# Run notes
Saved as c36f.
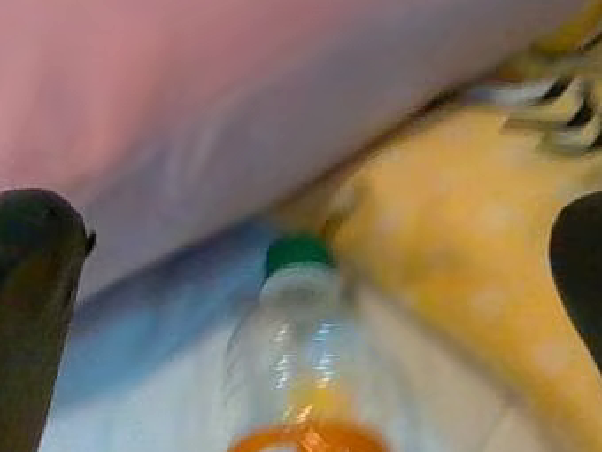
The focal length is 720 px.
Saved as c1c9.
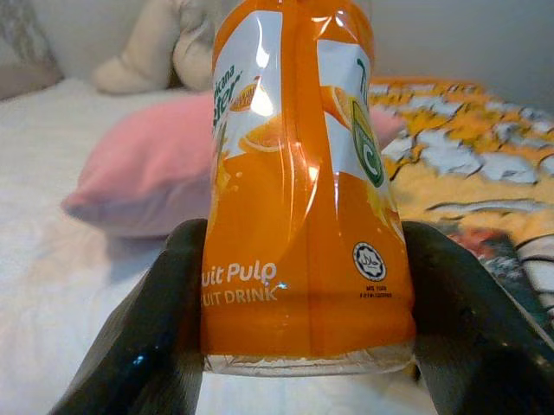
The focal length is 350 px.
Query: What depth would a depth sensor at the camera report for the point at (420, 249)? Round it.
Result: ~3 in.
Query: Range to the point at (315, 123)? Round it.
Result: ~3 in.
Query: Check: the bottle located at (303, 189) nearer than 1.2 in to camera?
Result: No.
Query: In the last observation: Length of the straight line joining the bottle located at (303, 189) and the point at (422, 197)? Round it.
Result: ~19 in.
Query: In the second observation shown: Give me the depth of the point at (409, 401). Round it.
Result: ~10 in.
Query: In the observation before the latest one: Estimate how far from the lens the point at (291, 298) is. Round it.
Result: ~11 in.
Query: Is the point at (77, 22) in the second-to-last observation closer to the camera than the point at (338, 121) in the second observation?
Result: No.
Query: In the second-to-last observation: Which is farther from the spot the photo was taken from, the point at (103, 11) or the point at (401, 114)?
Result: The point at (401, 114).
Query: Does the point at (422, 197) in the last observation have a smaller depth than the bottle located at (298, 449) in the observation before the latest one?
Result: No.
